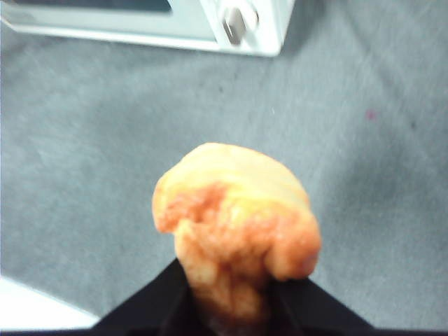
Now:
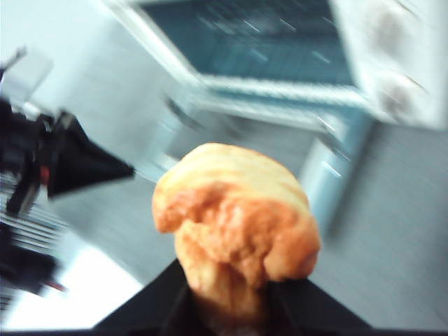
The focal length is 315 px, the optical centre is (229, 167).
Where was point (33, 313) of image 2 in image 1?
out of view
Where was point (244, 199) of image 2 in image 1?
moved
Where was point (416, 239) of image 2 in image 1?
hidden
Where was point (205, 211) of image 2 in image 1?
moved
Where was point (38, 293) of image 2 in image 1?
out of view
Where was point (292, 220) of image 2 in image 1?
moved
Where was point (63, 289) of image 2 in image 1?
out of view
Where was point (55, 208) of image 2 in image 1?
out of view
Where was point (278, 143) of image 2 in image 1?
[127, 86]
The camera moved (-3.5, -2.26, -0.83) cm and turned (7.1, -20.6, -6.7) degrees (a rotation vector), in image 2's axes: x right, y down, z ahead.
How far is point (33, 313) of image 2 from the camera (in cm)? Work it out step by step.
Match in image 1: out of view, so can't triangulate
Estimated depth ≈ 51.9 cm
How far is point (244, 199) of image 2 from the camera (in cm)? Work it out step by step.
Match in image 1: it moved, so can't triangulate
Estimated depth ≈ 7.8 cm
